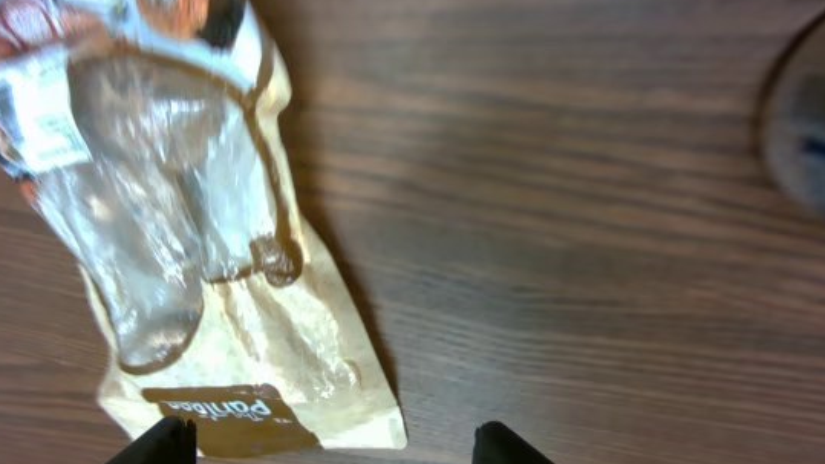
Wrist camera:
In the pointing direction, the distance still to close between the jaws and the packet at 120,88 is 10.0cm.
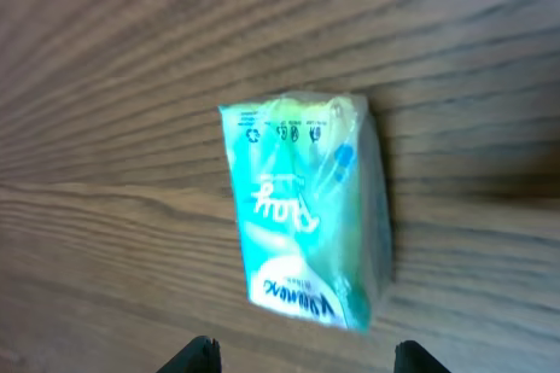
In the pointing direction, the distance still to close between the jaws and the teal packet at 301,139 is 3.7cm.
